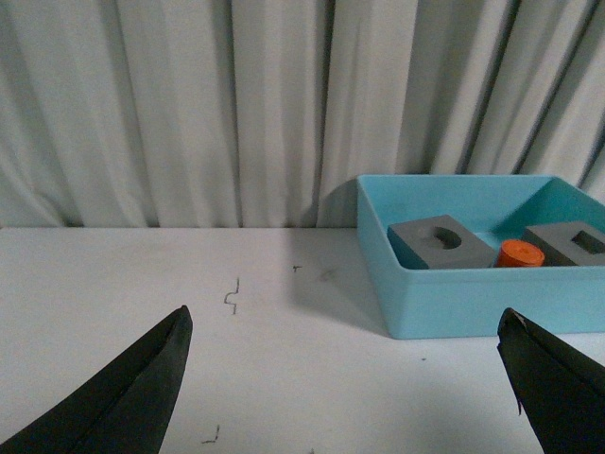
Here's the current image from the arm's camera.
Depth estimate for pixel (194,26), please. 0.443 meters
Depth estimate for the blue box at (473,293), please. 0.379 meters
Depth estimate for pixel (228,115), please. 0.511 meters
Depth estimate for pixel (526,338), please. 0.088 meters
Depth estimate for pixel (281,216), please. 0.611 meters
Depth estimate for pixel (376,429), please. 0.332 meters
